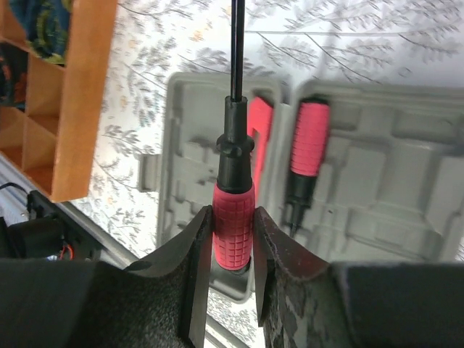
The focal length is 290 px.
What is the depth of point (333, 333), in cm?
3.9
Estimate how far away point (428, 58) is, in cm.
18.4
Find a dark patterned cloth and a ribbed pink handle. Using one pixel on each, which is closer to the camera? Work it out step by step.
Dark patterned cloth: pixel (13, 58), depth ~ 35.1 cm
Ribbed pink handle: pixel (312, 130), depth ~ 20.5 cm
Comparison: 20.5 < 35.1
Answer: ribbed pink handle
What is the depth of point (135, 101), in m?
0.334
